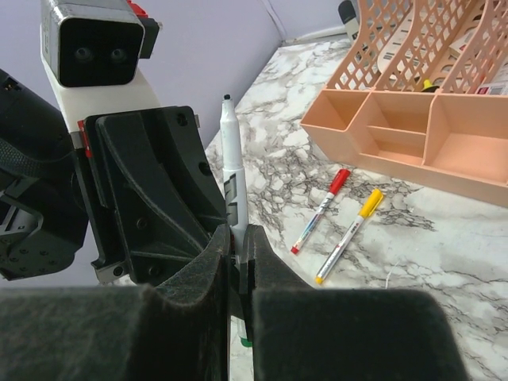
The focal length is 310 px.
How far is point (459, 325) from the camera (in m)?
0.282
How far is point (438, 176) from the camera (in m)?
0.333
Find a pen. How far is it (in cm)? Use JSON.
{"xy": [376, 198], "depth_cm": 39.1}
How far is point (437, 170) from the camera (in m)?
0.327
